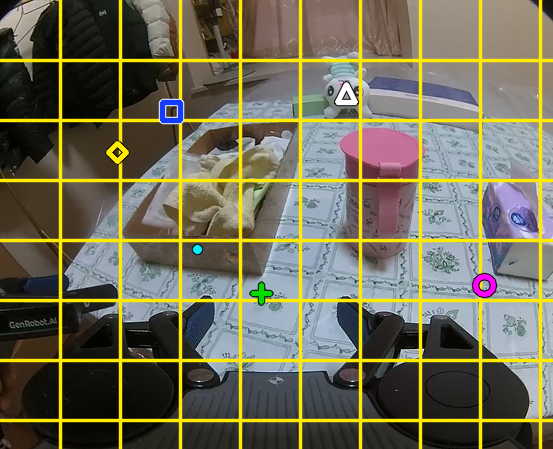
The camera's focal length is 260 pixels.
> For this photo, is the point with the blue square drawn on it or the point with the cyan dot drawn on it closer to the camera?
point with the cyan dot drawn on it
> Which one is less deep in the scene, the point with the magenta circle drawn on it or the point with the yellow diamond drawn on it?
point with the magenta circle drawn on it
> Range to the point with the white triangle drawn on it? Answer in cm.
56.7
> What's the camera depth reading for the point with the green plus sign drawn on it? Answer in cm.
30.6
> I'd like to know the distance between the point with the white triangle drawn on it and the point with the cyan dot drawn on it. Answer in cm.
53.5
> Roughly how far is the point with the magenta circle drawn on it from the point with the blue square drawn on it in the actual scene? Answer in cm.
190.8
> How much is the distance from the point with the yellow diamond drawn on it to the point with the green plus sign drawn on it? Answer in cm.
152.0
